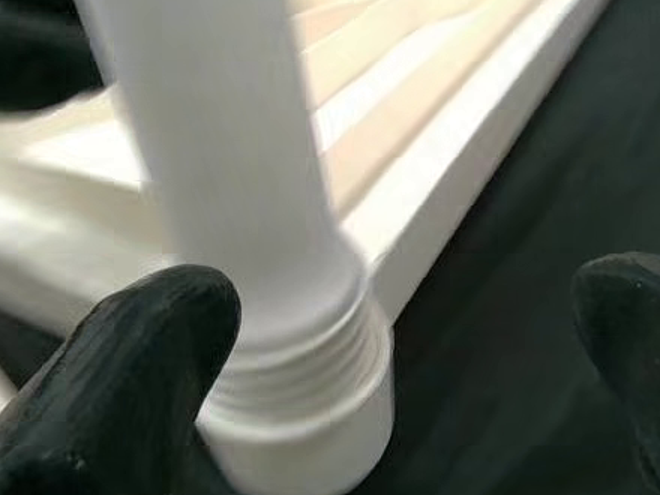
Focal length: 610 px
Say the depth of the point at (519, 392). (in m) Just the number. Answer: 0.185
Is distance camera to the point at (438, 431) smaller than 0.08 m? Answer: Nope.
